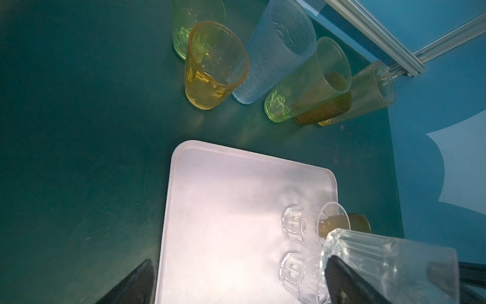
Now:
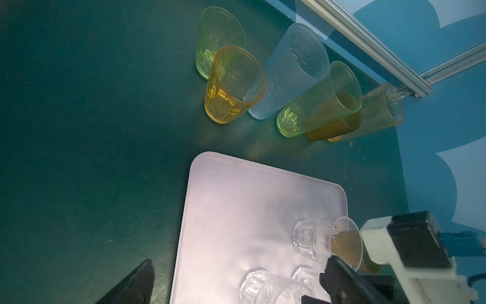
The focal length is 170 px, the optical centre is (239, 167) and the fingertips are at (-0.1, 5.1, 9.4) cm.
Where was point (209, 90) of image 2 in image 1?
[186, 73]
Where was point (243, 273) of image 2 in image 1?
[231, 261]
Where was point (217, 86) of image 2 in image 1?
[194, 67]
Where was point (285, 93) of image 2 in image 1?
[270, 74]
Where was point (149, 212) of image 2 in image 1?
[130, 206]
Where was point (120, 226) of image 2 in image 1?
[98, 223]
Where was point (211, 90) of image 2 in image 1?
[188, 73]
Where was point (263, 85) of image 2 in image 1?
[246, 65]
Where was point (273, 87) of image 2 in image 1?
[257, 67]
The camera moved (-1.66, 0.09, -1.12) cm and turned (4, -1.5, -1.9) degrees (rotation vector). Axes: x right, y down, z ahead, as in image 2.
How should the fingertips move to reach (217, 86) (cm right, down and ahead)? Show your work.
Same point in image 1: (194, 67)
Lens distortion: small
With the camera's turn undone = (194, 67) rotated by (-4, 1.5, 1.9) degrees = (203, 82)
Parallax in x = 203 - 217 = -14 px
Pixels from centre = 203 - 239 = -36 px
Depth = (focal length * move right - pixels from centre * move ahead) / parallax = (170 * (-1.66) - (-36) * (-1.12)) / (-14) = (-282.2 - 40.32) / (-14) = -322.52 / (-14) = 23.0 cm
Right of the camera: about -3.0 cm
Down from the camera: about -10.3 cm
Offset = (right, down, depth) - fingertips = (-3.0, -10.3, 23.0) - (-0.1, 5.1, 9.4) = (-2.9, -15.4, 13.6) cm
Would closing now pinch that exact spot? no
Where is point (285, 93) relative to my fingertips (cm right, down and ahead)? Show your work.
Same point in image 1: (270, 74)
Lens distortion: small
With the camera's turn undone = (270, 74) rotated by (-4, 1.5, 1.9) degrees = (276, 90)
Parallax in x = 276 - 285 = -9 px, too small to triangulate
Depth by eye: about 26.8 cm
Right of the camera: about 7.3 cm
Down from the camera: about -11.0 cm
Offset = (right, down, depth) - fingertips = (7.3, -11.0, 26.8) - (-0.1, 5.1, 9.4) = (7.4, -16.1, 17.4) cm
Would closing now pinch that exact spot? no
